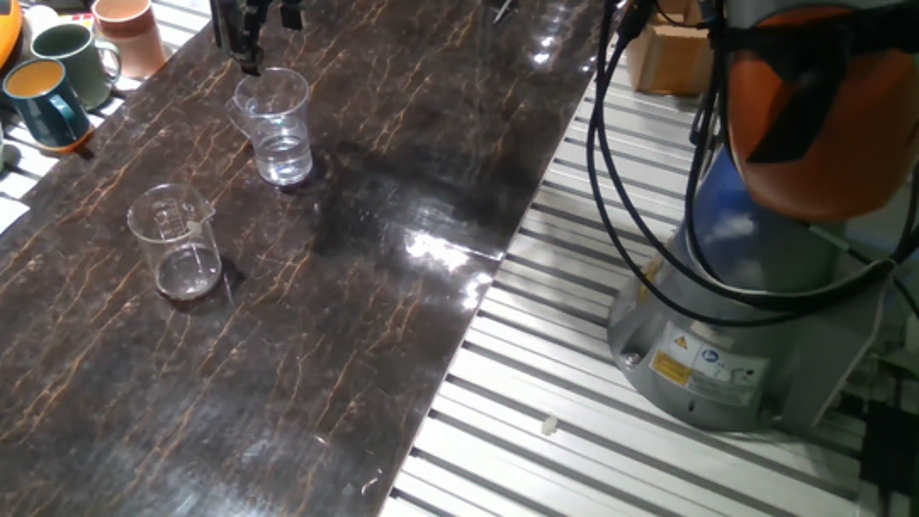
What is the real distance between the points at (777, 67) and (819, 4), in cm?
4.2
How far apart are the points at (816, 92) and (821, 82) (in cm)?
0.7
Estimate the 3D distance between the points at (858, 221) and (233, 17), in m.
0.532
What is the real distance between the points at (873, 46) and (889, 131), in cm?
5.3
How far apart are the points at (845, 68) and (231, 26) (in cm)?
50.5
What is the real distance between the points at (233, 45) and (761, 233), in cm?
48.8
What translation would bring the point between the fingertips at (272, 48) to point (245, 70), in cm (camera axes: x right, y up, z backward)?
-2.2, -3.1, 4.0
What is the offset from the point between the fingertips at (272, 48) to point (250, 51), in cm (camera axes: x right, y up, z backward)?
-1.5, -1.4, 5.3
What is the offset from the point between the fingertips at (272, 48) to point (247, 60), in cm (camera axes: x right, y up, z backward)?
-1.9, -2.3, 5.2
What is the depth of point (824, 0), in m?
0.453
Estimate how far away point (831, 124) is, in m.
0.471
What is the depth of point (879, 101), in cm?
45.9
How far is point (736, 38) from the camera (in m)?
0.497
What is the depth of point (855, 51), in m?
0.454
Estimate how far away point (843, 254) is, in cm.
52.5
